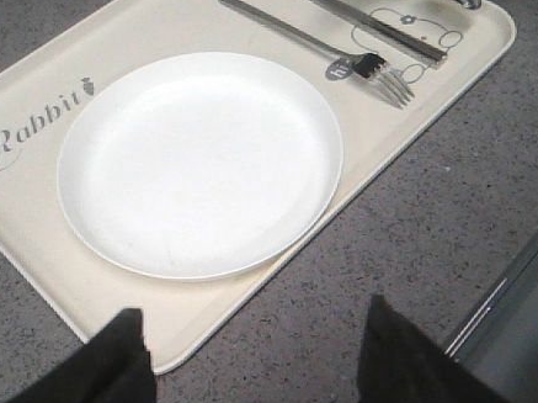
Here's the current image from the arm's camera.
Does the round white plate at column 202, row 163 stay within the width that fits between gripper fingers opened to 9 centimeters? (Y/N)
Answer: N.
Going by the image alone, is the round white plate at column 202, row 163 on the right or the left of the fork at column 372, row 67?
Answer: left
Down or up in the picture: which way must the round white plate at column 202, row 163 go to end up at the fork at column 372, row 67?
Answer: up
